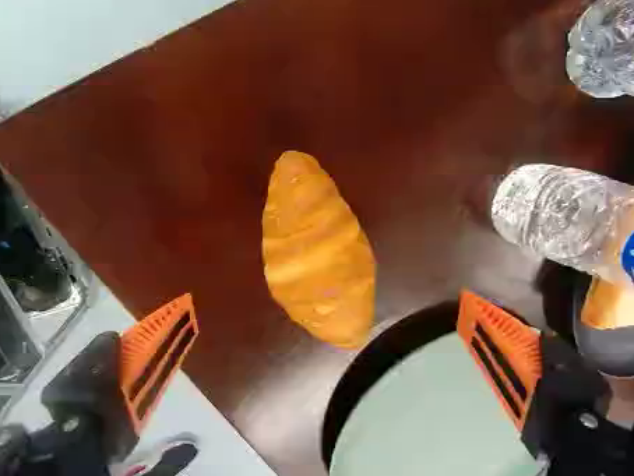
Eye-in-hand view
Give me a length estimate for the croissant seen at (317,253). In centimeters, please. I'd say 10.9 cm.
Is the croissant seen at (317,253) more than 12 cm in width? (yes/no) No
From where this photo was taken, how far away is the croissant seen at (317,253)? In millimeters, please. It's 186 mm away.
